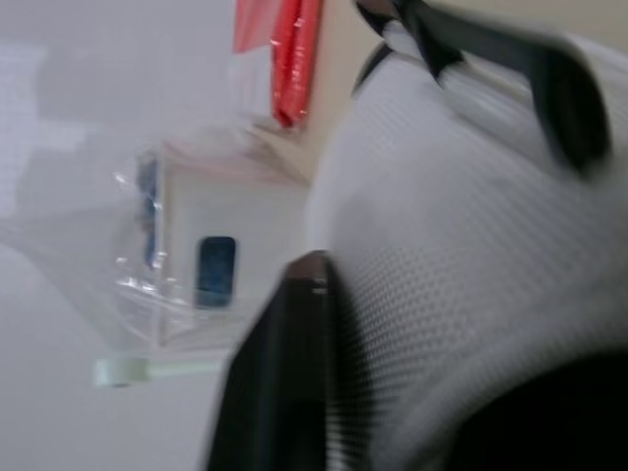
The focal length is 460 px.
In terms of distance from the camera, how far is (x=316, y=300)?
0.072 m

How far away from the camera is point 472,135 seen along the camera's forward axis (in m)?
0.071

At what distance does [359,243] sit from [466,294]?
26 millimetres

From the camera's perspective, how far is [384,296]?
0.235 feet

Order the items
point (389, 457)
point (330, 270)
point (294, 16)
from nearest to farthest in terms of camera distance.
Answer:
1. point (389, 457)
2. point (330, 270)
3. point (294, 16)

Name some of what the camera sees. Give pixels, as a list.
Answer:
- white mesh strap (493, 241)

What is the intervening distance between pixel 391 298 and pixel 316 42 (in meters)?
0.262

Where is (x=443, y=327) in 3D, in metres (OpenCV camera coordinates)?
(0.018, 0.013, 0.062)

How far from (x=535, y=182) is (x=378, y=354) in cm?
3.4

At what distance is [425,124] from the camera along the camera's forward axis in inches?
3.26

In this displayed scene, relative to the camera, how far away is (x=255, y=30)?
0.368 m

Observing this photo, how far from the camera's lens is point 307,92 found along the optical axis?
1.002 ft

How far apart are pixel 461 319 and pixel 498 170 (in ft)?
0.073

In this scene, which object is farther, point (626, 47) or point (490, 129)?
point (626, 47)

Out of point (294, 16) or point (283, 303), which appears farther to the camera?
point (294, 16)

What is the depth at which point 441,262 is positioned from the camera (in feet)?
0.214

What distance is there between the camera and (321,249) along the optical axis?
0.098 m

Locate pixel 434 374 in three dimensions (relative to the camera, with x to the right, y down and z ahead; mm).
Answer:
(16, 19, 61)
